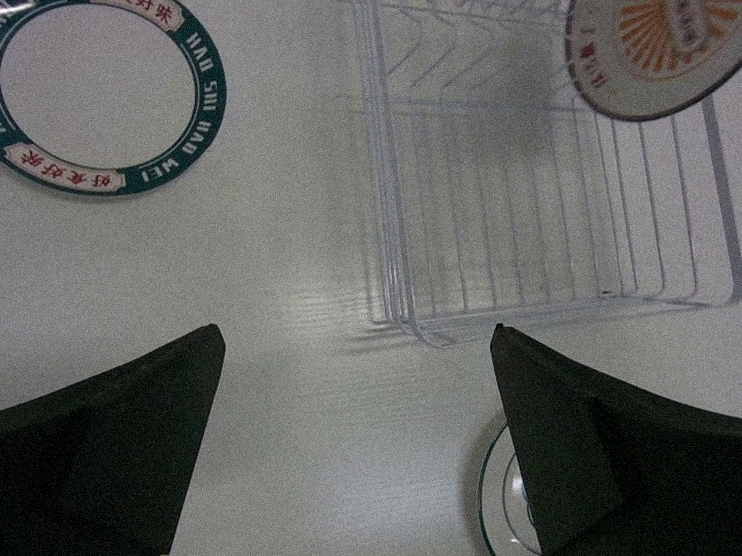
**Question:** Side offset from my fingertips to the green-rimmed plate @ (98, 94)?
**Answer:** left 20.2 centimetres

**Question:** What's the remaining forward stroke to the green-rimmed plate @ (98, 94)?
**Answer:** 24.8 centimetres

